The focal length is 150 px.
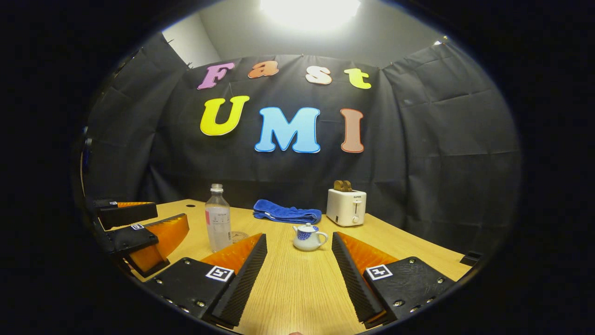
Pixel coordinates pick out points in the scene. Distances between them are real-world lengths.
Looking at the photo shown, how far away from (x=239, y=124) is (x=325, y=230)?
74.8 centimetres

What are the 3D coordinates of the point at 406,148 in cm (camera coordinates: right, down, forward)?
(64.2, -14.8, 69.5)

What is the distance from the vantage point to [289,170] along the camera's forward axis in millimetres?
780

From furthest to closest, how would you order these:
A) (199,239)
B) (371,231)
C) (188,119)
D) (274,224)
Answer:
(188,119) → (274,224) → (371,231) → (199,239)

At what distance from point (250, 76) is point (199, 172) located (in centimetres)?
81.8

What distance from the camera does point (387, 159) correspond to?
0.789 meters

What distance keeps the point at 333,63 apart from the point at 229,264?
1.407 metres

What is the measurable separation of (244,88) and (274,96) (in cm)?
22.9

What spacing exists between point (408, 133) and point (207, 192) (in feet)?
4.111

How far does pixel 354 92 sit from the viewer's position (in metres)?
0.863

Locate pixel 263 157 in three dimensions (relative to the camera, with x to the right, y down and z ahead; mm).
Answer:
(-180, -78, 769)

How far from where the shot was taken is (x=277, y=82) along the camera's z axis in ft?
2.723

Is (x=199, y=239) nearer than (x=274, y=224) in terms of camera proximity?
Yes

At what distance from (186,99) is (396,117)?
1409 mm

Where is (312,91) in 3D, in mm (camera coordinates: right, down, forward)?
(94, -587, 840)

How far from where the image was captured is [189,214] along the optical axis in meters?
0.518

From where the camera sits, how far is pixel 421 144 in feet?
1.976

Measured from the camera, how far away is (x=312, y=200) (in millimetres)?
797

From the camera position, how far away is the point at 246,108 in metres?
0.779

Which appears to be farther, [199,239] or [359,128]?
[359,128]

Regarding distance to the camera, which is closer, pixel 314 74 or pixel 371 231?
pixel 371 231

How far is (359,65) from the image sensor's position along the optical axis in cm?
90.8

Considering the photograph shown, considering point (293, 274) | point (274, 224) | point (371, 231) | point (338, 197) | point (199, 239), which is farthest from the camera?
point (338, 197)
